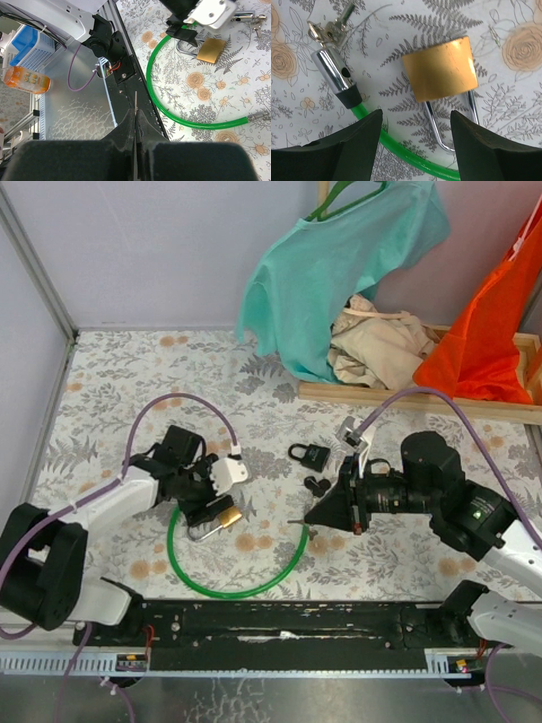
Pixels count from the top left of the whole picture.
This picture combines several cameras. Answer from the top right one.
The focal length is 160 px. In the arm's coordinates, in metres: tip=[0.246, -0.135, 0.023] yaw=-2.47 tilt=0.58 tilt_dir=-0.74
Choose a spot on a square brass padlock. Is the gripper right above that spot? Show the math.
Square brass padlock: at (440, 67)
Going straight down, the gripper lands at: (418, 105)
Gap right in the image: about 0.019 m
Gap up in the image: about 0.042 m
Image right, in the arm's axes = (cos(yaw), sin(yaw)) = (cos(-2.47), sin(-2.47)) = (-0.783, -0.622)
Image up, in the arm's axes = (-sin(yaw), cos(yaw)) = (0.622, -0.783)
Move = gap right * image right + gap up * image up = 0.019 * (-0.783, -0.622) + 0.042 * (0.622, -0.783) = (0.011, -0.045) m
Goal = tip + move = (0.246, -0.135) + (0.011, -0.045) = (0.257, -0.180) m
Distance to move = sqrt(0.011^2 + (-0.045)^2) = 0.046 m
Lined up (within 0.02 m)? 0.046 >= 0.02, so no
